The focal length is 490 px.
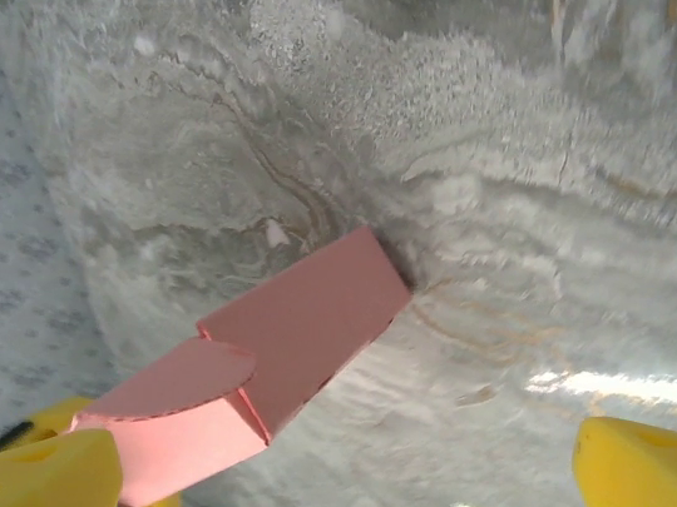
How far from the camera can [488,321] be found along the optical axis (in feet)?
0.661

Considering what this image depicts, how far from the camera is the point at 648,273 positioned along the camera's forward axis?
15.1cm

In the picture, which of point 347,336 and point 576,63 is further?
point 347,336

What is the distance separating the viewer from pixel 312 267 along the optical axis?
19.5cm

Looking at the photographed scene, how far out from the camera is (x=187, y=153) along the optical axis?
0.352 m

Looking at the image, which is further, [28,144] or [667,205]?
[28,144]

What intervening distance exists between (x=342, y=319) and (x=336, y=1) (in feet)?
0.446

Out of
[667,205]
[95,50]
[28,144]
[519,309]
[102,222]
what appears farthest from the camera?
[28,144]

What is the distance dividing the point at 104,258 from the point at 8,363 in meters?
0.247

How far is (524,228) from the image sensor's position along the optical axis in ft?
0.583

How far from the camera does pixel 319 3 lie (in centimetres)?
21.9

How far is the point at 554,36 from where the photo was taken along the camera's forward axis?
152 millimetres

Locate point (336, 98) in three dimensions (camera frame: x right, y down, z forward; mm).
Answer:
(-1, -72, 228)

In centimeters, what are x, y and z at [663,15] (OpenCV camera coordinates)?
(8.7, -6.4, 13.0)

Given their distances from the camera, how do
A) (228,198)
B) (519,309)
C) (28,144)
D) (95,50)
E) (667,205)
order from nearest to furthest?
1. (667,205)
2. (519,309)
3. (228,198)
4. (95,50)
5. (28,144)

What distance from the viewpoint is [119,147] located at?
17.48 inches

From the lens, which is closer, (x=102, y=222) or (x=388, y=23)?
(x=388, y=23)

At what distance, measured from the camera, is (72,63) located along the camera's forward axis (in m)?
0.471

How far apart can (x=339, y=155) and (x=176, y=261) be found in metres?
0.243

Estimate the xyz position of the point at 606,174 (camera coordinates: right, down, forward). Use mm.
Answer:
(84, -25, 152)

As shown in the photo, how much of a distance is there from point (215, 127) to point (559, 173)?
22.2 centimetres

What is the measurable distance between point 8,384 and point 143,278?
0.342 m

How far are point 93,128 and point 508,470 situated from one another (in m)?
0.468
